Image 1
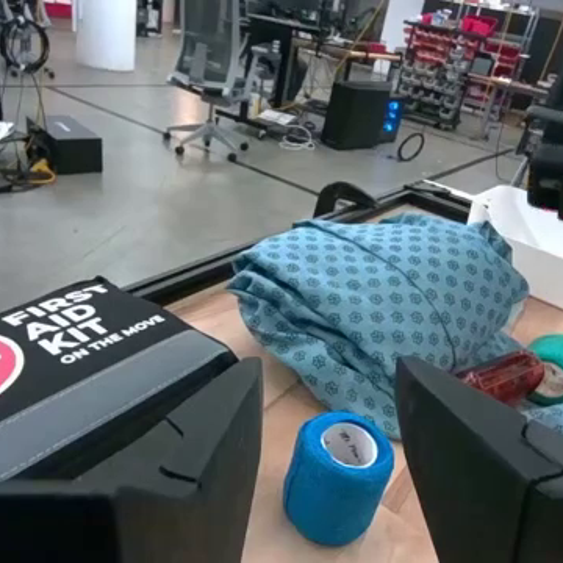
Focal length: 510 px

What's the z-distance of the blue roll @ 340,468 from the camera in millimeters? 235 mm
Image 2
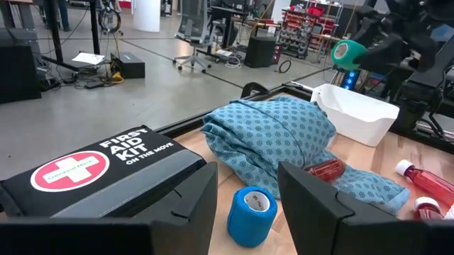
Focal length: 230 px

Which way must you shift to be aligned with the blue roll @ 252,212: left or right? right
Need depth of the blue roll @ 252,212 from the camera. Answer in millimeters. 235 mm
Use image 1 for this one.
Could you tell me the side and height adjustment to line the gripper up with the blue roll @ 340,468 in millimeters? right by 14 mm, down by 105 mm
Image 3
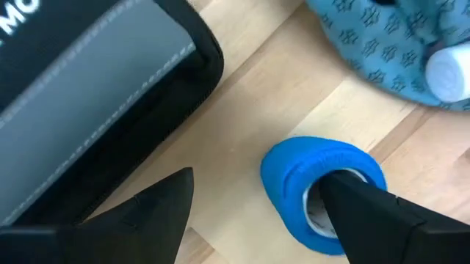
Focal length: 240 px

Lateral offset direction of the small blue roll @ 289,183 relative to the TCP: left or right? right
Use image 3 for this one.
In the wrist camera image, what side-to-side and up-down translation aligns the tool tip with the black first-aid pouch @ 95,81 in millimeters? left by 55 mm, up by 46 mm
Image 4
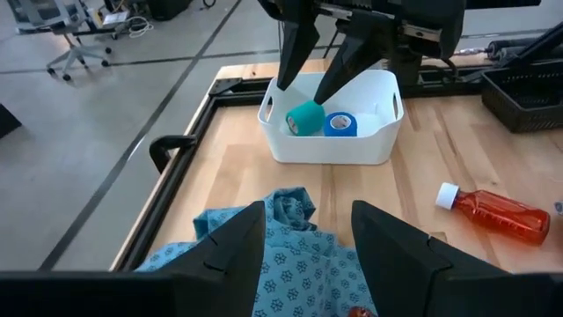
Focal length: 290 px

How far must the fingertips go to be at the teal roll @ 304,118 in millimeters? 345 mm
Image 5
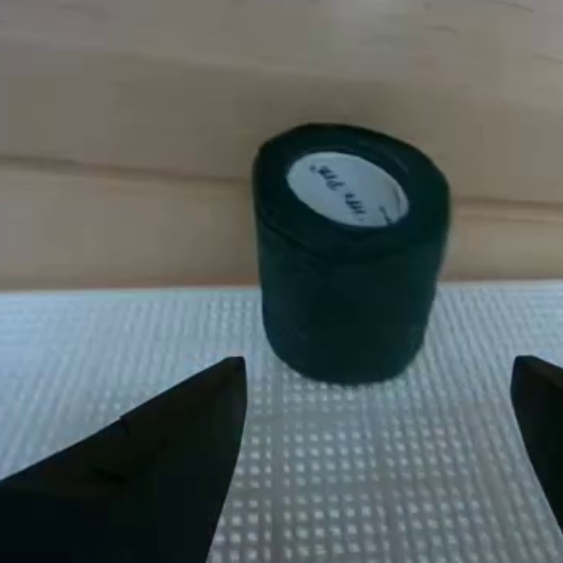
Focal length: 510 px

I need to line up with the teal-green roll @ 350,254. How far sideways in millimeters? left by 7 mm
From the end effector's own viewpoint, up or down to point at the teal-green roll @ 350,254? up
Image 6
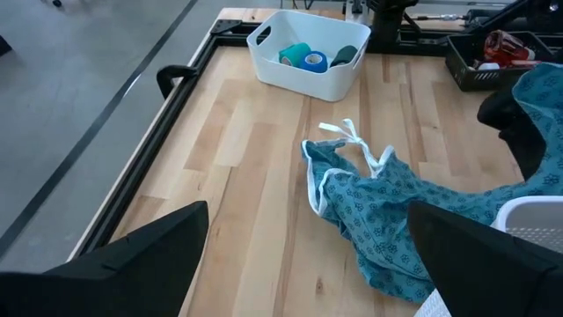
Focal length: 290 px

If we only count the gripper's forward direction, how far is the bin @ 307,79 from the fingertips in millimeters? 406 mm
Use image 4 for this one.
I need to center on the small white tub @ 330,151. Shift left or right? right
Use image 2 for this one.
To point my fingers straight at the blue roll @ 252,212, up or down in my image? down
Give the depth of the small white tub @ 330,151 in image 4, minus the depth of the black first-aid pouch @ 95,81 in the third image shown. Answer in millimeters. 327 mm
